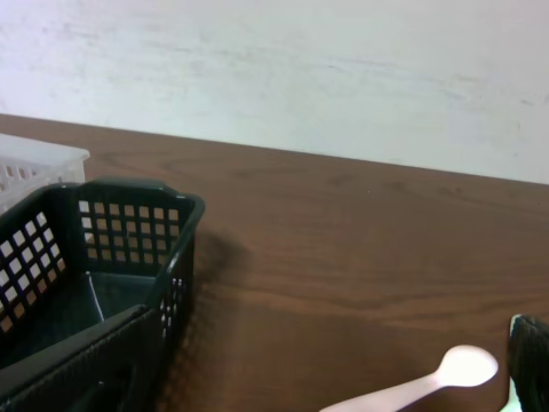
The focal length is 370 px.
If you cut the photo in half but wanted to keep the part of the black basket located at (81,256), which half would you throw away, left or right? right
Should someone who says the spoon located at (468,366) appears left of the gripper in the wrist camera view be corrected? yes
